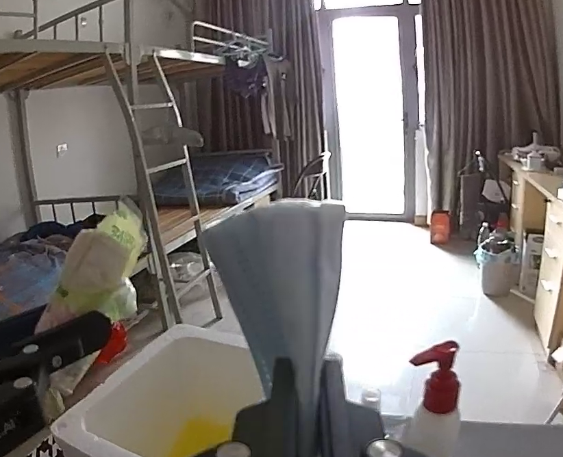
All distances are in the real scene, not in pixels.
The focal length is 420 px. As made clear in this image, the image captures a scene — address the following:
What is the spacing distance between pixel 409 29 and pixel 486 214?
182.7cm

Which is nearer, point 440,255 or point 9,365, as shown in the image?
point 9,365

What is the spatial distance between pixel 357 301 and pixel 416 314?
36.5 cm

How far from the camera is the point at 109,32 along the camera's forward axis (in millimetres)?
2846

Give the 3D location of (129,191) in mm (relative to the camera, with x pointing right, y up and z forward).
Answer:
(-1257, 316, 3309)

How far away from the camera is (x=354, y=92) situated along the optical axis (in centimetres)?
371.1

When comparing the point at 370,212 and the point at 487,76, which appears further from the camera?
the point at 370,212

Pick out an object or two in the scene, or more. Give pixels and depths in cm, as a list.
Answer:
- foam box [140,392]: 33.1 cm

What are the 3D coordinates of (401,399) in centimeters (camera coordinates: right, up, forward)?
(48.4, -68.9, 155.3)

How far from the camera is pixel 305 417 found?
0.099 meters

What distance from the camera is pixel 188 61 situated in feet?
7.909

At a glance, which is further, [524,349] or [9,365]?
[524,349]

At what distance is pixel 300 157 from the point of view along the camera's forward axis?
3830 mm

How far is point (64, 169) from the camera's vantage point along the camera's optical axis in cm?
264.3

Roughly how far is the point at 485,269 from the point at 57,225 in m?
2.508

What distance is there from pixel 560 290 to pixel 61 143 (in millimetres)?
3050

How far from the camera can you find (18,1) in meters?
2.067

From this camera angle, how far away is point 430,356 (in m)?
0.262
